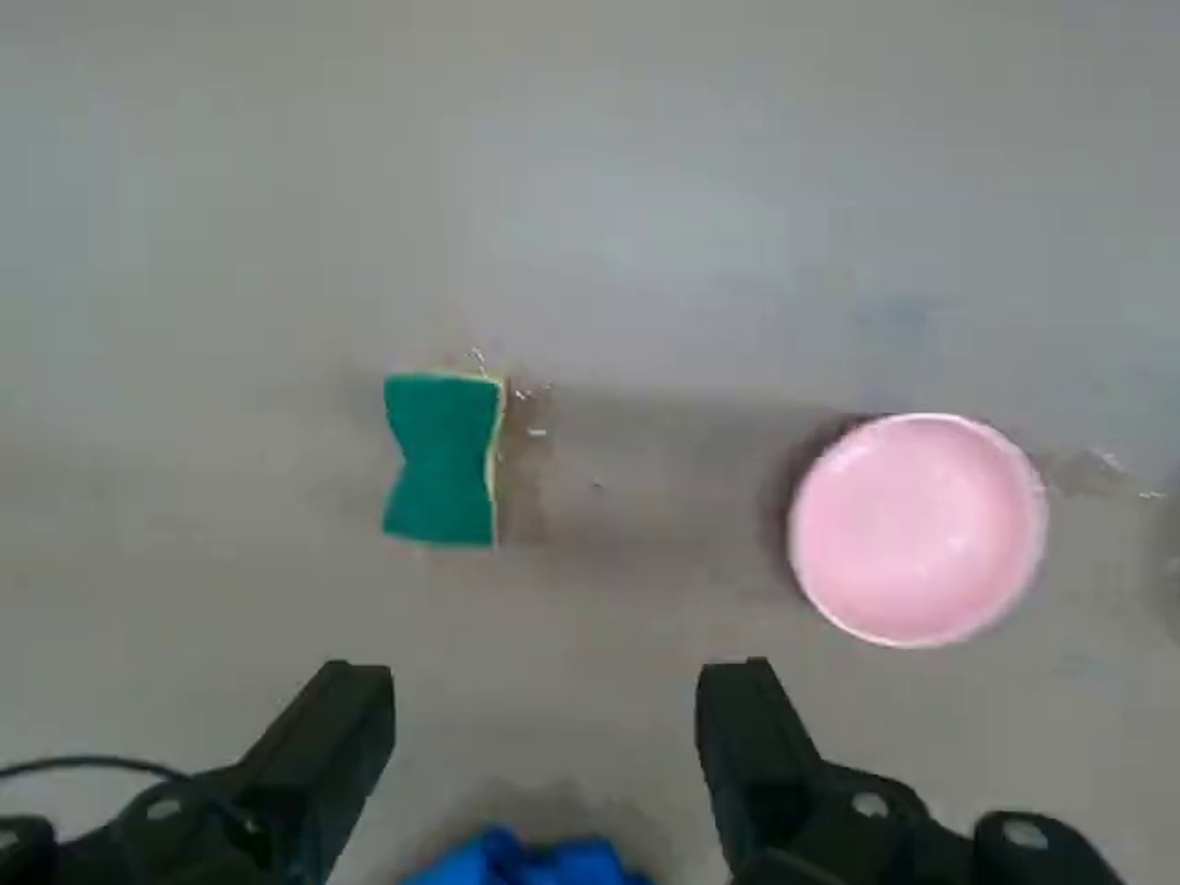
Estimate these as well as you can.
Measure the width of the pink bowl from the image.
Around 5.5 inches
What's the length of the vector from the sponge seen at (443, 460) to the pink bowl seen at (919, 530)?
Around 11.3 inches
